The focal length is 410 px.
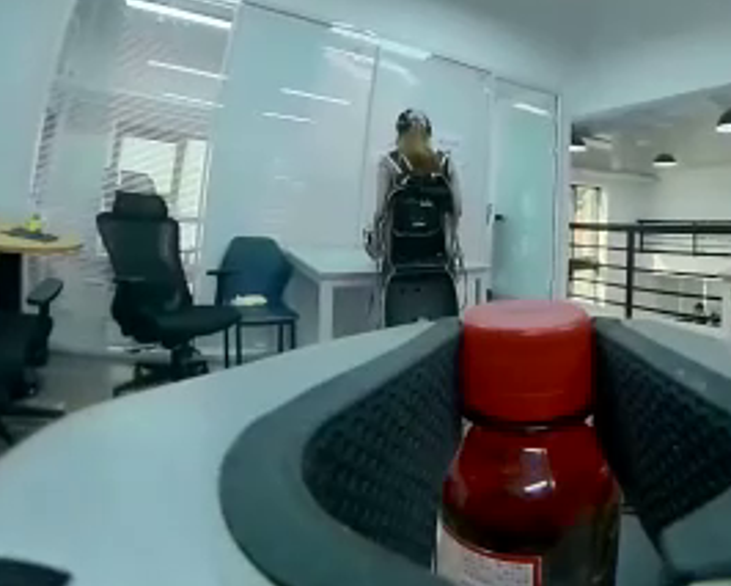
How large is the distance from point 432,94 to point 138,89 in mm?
2134

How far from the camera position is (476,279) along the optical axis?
247.7 centimetres

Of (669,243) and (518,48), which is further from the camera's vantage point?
(669,243)

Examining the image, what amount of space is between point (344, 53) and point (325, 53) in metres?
0.146

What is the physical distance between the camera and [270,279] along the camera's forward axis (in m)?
2.797

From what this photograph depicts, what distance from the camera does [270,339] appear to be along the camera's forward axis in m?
3.060

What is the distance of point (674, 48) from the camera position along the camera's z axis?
2.375 meters

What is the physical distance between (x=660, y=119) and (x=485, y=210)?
274.4 centimetres

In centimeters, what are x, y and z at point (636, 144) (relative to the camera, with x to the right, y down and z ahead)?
(343.8, -173.3, 433.5)

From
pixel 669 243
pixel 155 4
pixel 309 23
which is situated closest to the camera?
pixel 155 4

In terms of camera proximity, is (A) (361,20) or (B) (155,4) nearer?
(B) (155,4)

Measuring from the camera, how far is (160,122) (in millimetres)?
2570

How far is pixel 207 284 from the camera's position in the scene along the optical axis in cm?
290.2

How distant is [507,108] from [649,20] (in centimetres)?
165.3

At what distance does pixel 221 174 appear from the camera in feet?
9.059

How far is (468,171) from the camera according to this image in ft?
10.880

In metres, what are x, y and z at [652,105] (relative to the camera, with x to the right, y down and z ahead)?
(2.505, -1.526, 2.803)

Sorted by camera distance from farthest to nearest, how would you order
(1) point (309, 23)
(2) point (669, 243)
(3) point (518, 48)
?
(2) point (669, 243)
(3) point (518, 48)
(1) point (309, 23)

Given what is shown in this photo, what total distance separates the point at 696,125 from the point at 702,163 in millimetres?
522

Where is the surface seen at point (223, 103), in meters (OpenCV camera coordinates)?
(-1.000, -1.160, 2.653)

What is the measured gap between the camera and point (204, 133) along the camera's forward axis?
2.666 m

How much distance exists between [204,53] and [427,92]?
168.7 cm
